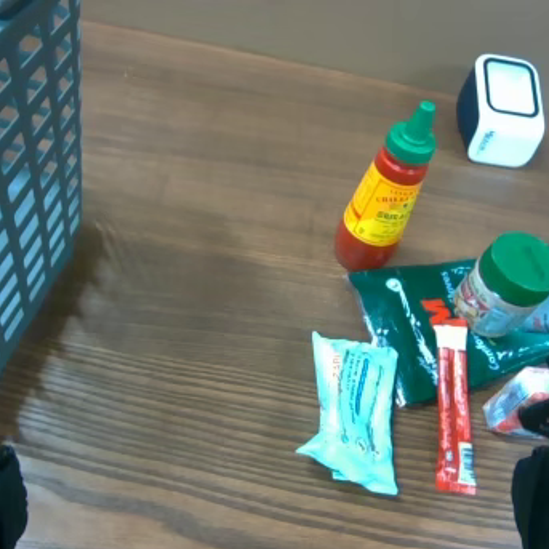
Which half of the photo, right or left, would you crop off to keep the small red-silver packet seen at 455,469? -> left
Which side of centre would the green pouch seen at 405,293 appear on in a copy of this photo wrongly mirrored left-to-right twice, left or right? -> right
Suppose the image is mirrored top-to-bottom; is the green pouch seen at 405,293 then positioned lower in it than the small red-silver packet seen at 455,469? -> yes
